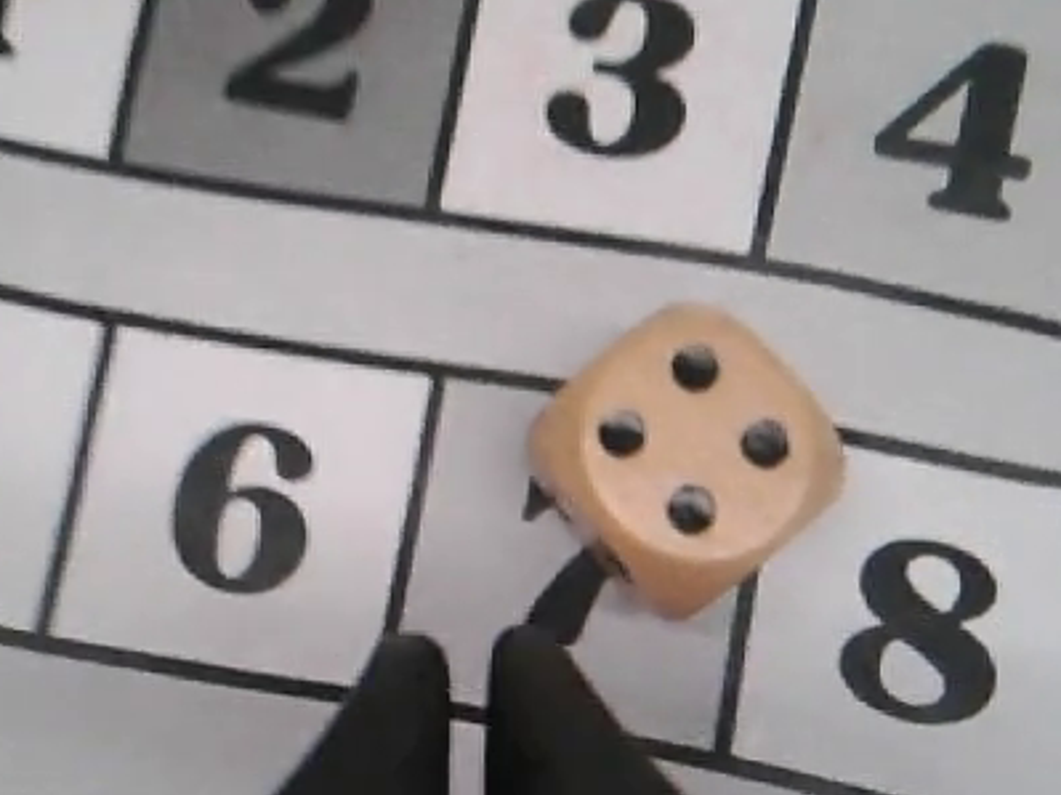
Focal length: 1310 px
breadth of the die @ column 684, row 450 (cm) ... 3.0
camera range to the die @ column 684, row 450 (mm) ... 149
